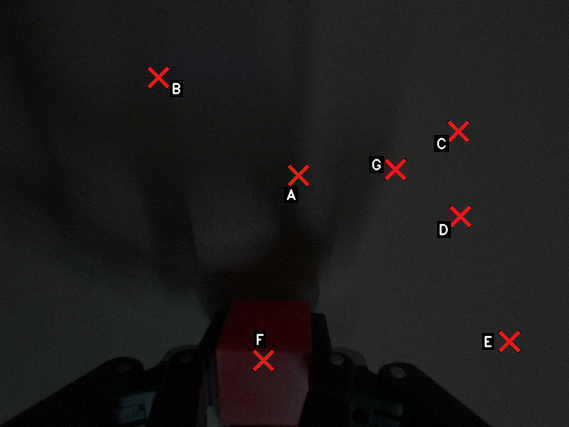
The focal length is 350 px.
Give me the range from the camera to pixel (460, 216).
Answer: Roughly 142 mm.
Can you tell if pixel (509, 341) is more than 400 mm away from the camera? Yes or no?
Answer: no
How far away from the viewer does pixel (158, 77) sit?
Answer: The depth is 102 mm.
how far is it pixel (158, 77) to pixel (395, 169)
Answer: Around 85 mm.
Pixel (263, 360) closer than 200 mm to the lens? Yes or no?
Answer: yes
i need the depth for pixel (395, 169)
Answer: I'd estimate 127 mm.
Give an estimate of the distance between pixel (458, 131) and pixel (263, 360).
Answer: It comes to 105 mm.
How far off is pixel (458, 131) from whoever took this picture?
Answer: Maybe 122 mm.
